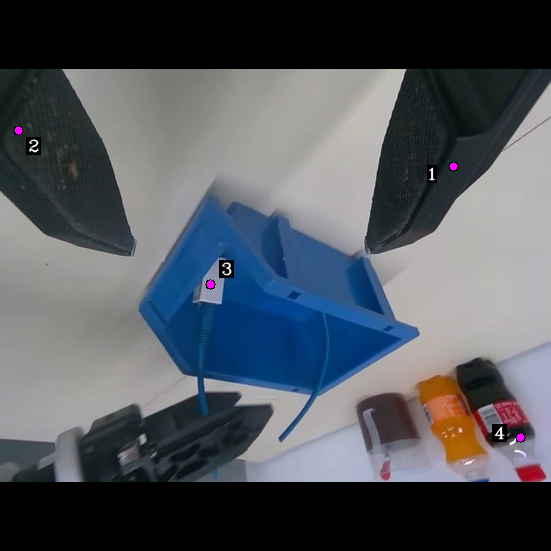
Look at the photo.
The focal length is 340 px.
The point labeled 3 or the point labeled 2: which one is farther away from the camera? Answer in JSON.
{"estimate": "point labeled 3"}
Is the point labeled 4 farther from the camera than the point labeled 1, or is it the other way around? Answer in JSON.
{"estimate": "point labeled 4"}
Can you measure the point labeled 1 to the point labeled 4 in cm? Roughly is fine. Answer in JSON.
{"estimate_cm": 63}
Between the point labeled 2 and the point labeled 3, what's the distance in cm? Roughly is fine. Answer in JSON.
{"estimate_cm": 22}
